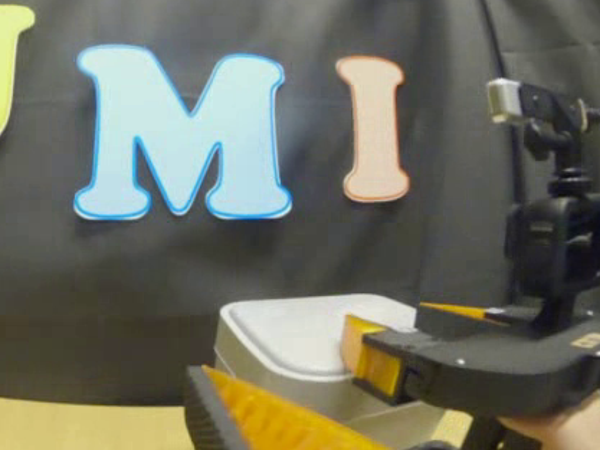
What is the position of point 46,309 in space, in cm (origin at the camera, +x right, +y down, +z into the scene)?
(-41.3, 17.6, 68.3)

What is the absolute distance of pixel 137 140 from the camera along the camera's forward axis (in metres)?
0.753

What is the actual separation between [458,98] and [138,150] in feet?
2.679

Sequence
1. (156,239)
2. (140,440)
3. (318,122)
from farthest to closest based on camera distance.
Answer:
(318,122) > (156,239) > (140,440)

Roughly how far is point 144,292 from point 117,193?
20.3cm

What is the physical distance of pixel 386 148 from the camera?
101.4 centimetres

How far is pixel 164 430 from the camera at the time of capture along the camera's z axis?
69.5 centimetres

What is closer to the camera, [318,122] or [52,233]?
[52,233]

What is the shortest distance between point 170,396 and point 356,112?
738 millimetres

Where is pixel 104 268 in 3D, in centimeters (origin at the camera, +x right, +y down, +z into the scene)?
(-32.5, 8.7, 72.4)

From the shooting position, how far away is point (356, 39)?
0.990 metres

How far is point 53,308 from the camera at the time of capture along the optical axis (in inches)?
27.11

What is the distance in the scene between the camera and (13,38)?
0.635 metres

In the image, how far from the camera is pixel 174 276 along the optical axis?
0.781 m

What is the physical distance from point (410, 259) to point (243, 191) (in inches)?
18.21

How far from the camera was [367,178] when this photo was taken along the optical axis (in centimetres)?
99.4

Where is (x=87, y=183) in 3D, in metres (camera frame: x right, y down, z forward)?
(-0.357, -0.079, 0.710)

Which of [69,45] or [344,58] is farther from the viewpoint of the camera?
[344,58]

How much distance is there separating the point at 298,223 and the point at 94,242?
1.295ft

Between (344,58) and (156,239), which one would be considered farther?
(344,58)

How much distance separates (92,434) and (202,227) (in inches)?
17.55

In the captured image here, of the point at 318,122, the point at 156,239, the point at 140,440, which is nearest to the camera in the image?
the point at 140,440

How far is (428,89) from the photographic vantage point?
1.088 metres
